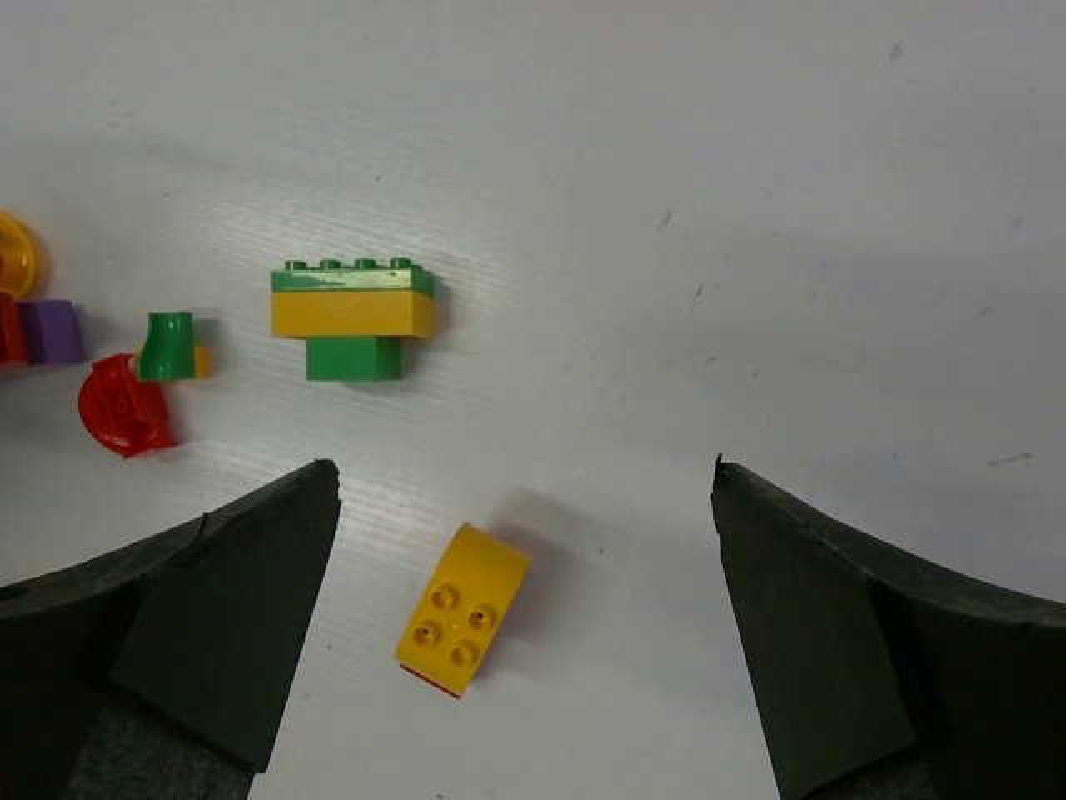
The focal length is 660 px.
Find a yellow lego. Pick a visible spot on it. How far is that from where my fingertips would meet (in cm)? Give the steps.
Where the fingertips would meet: at (523, 478), depth ≈ 14.9 cm
Yellow lego: at (465, 609), depth ≈ 24.9 cm
Ahead = object depth - fingertip depth = 24.9 - 14.9 = 10.0 cm
Right of the fingertips ≈ -2.6 cm
Down from the fingertips ≈ 6.2 cm
Straight-line distance = √(ahead² + right² + down²) = √(10.0² + (-2.6)² + 6.2²) = 12.0 cm
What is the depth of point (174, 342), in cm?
29.8
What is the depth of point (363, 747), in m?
0.316
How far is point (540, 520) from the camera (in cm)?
30.3
